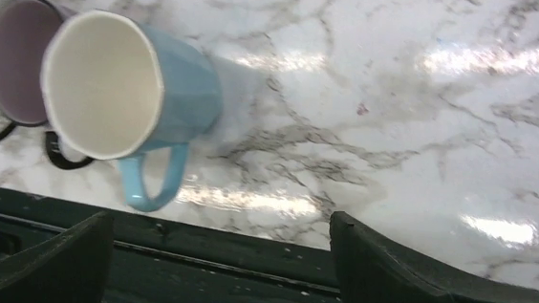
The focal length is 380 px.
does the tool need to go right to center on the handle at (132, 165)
No.
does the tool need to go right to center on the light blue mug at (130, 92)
No.
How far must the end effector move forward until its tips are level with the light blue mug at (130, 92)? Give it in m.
0.114 m.
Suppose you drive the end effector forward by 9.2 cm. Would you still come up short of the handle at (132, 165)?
No.
